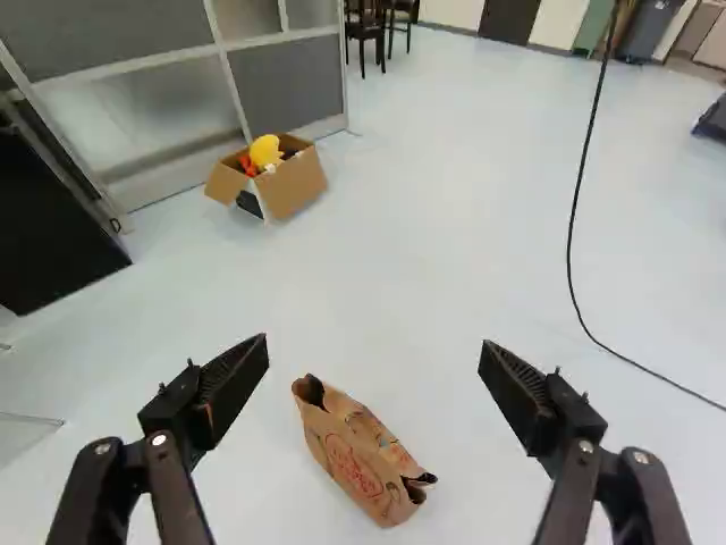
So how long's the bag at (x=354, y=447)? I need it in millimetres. ~364 mm
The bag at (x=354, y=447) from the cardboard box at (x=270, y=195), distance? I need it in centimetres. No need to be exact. ~135 cm
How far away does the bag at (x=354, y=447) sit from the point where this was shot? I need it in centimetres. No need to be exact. ~61 cm
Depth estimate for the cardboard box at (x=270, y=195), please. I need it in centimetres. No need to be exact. ~150 cm
